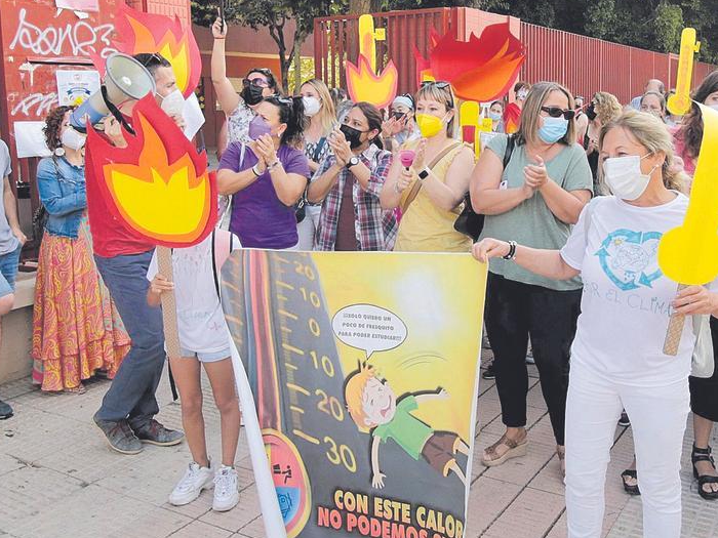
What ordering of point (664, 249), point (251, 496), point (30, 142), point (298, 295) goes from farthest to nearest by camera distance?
point (30, 142) → point (251, 496) → point (298, 295) → point (664, 249)

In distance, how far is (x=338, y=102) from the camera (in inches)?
299

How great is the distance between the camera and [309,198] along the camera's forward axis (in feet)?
16.0

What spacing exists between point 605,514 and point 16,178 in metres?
4.36

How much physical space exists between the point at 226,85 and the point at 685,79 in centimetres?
315

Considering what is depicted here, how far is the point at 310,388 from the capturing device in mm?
3168

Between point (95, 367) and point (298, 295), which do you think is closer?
point (298, 295)

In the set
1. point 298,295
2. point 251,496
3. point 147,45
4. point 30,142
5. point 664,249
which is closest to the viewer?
point 664,249

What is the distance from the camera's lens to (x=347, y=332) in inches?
120

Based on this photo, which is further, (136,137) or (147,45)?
(147,45)

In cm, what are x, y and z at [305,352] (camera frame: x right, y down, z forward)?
(-20, 30, 316)

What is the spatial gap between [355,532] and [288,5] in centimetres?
1373

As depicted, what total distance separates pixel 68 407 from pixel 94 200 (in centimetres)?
153

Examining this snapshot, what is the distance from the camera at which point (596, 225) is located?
295 centimetres

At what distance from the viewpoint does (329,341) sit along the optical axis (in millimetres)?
3090

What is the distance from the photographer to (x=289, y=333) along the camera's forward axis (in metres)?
3.18

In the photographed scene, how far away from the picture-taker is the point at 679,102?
3.90 meters

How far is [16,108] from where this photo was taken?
236 inches

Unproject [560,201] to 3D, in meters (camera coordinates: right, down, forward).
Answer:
(0.90, -0.30, 3.88)

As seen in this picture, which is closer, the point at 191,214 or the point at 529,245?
the point at 191,214

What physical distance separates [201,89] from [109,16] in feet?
43.4

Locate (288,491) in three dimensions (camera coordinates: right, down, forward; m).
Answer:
(-0.27, 0.84, 3.28)

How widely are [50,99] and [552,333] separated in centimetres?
402
